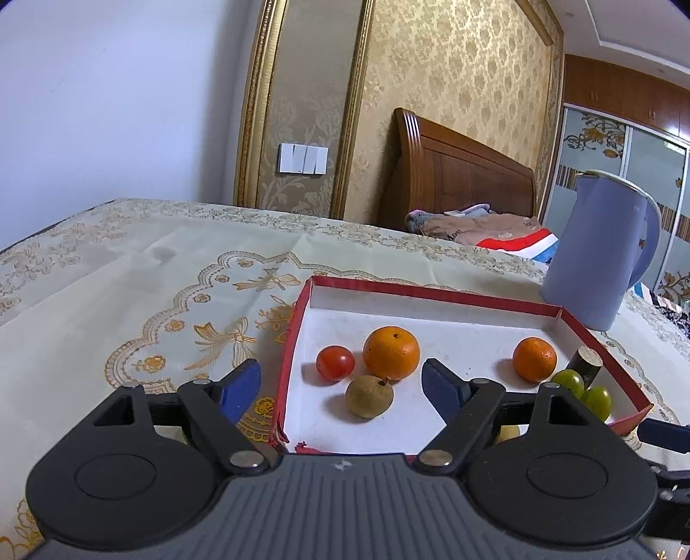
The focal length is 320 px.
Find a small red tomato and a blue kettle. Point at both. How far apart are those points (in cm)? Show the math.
Small red tomato: at (334, 360), depth ≈ 22.1 cm
Blue kettle: at (595, 265), depth ≈ 36.8 cm
Gap across the image ≈ 38.8 cm
Depth gap = 36.8 − 22.1 = 14.7 cm
Total distance = √(gap across the image² + depth gap²) = √(38.8² + 14.7²) = 41.5 cm
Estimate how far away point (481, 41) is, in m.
1.29
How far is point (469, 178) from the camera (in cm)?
150.5
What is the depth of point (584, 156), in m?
2.55
